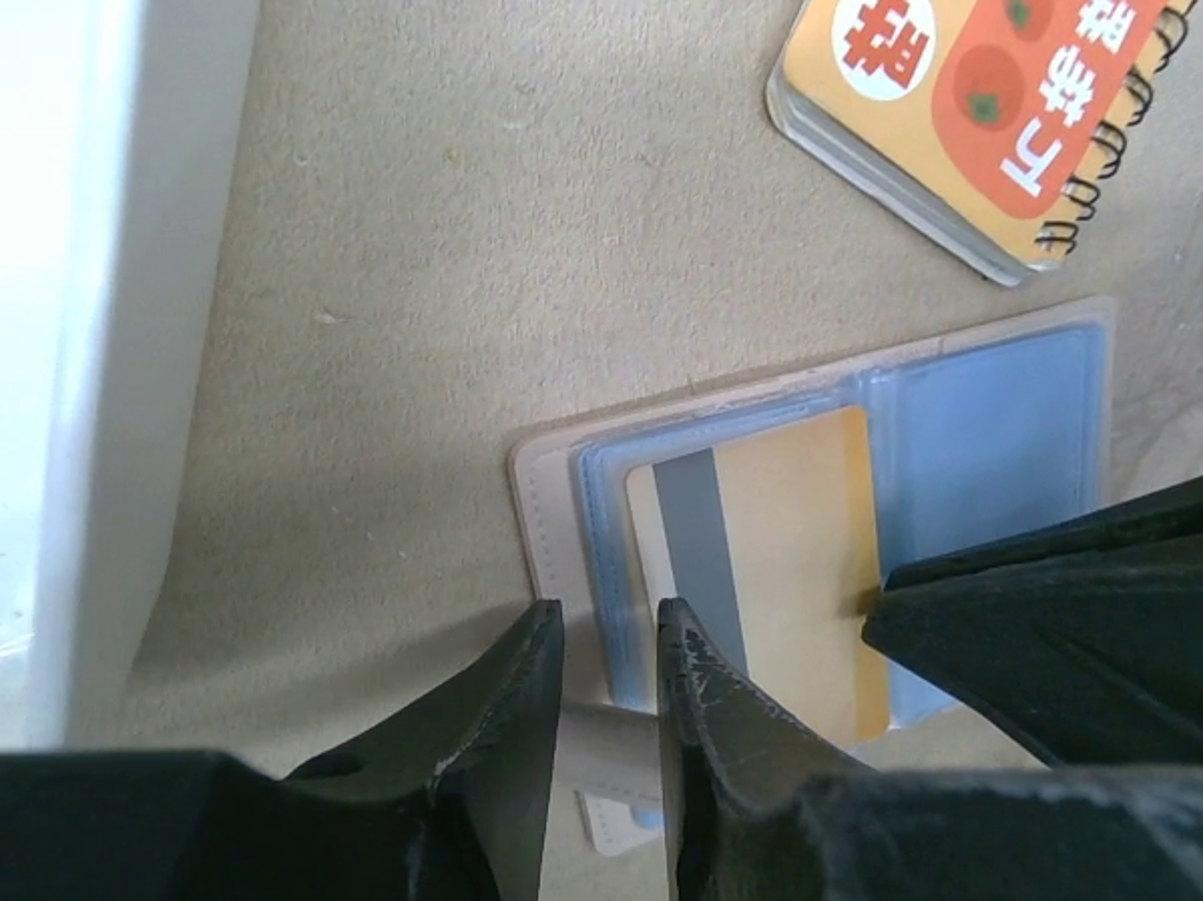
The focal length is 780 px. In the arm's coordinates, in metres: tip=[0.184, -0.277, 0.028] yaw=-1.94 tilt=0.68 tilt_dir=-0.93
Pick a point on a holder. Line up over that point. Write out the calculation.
Holder: at (543, 508)
Spot straight below the gripper: (583, 586)
Offset right in the picture ≈ -0.008 m
Offset up in the picture ≈ 0.017 m
Picture right, in the arm's axes = (cos(yaw), sin(yaw)) = (cos(-1.94), sin(-1.94)) = (-0.361, -0.933)
Picture up, in the arm's axes = (-sin(yaw), cos(yaw)) = (0.933, -0.361)
Move = offset right × picture right + offset up × picture up = -0.008 × (-0.361, -0.933) + 0.017 × (0.933, -0.361) = (0.019, 0.001) m
Target = tip + move = (0.184, -0.277) + (0.019, 0.001) = (0.203, -0.276) m
Distance to move = √(0.019² + 0.001²) = 0.019 m
Lined up already (within 0.02 m)? 0.019 < 0.02, so yes
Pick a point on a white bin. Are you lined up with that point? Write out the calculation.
White bin: at (91, 338)
Spot straight below the gripper: (583, 586)
Offset right in the picture ≈ -0.076 m
Offset up in the picture ≈ 0.054 m
Picture right, in the arm's axes = (cos(yaw), sin(yaw)) = (cos(-1.94), sin(-1.94)) = (-0.361, -0.933)
Picture up, in the arm's axes = (-sin(yaw), cos(yaw)) = (0.933, -0.361)
Move = offset right × picture right + offset up × picture up = -0.076 × (-0.361, -0.933) + 0.054 × (0.933, -0.361) = (0.078, 0.051) m
Target = tip + move = (0.184, -0.277) + (0.078, 0.051) = (0.262, -0.226) m
Distance to move = √(0.078² + 0.051²) = 0.093 m
Lined up (within 0.02 m)? 0.093 ≥ 0.02, so no
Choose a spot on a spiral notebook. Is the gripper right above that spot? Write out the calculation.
Spiral notebook: at (985, 117)
Spot straight below the gripper: (583, 586)
Offset right in the picture ≈ 0.083 m
Offset up in the picture ≈ 0.094 m
Picture right, in the arm's axes = (cos(yaw), sin(yaw)) = (cos(-1.94), sin(-1.94)) = (-0.361, -0.933)
Picture up, in the arm's axes = (-sin(yaw), cos(yaw)) = (0.933, -0.361)
Move = offset right × picture right + offset up × picture up = 0.083 × (-0.361, -0.933) + 0.094 × (0.933, -0.361) = (0.058, -0.111) m
Target = tip + move = (0.184, -0.277) + (0.058, -0.111) = (0.242, -0.388) m
Distance to move = √(0.058² + (-0.111)²) = 0.125 m
Lined up (within 0.02 m)? 0.125 ≥ 0.02, so no
